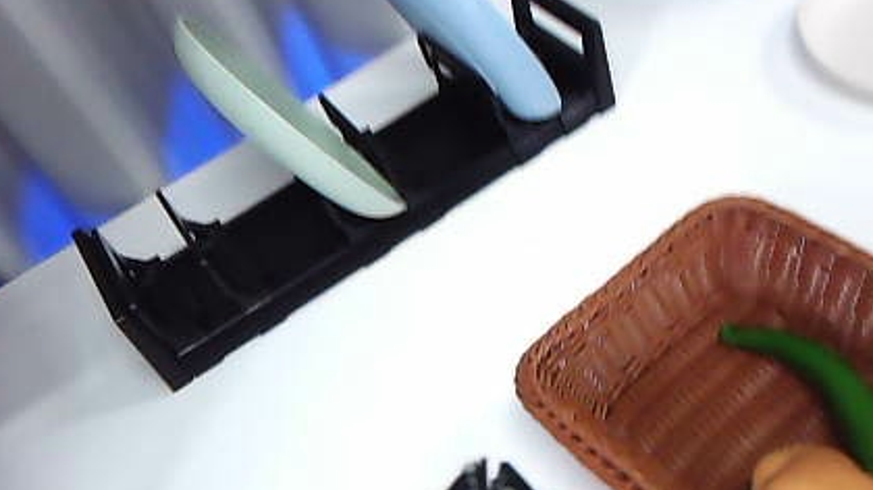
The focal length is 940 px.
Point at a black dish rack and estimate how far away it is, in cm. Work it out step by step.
Location: (271, 254)
Opposite edges: (112, 319), (599, 28)
Span in the image = √((599 - 112)² + (319 - 28)²) = 567 px
True span ≈ 40.2 cm
Depth = focal length · true span / span in the image = 940 · 40.2 / 567 = 66.6 cm
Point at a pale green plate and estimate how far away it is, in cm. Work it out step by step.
Location: (289, 123)
Opposite edges: (174, 38), (395, 214)
Span in the image = √((395 - 174)² + (214 - 38)²) = 283 px
True span ≈ 18.6 cm
Depth = focal length · true span / span in the image = 940 · 18.6 / 283 = 61.8 cm
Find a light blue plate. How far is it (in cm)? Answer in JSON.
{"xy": [452, 7], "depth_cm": 60.6}
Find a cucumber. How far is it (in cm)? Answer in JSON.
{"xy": [851, 410], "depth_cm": 50.4}
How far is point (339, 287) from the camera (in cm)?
70.5
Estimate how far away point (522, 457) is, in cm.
57.4
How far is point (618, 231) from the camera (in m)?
0.672
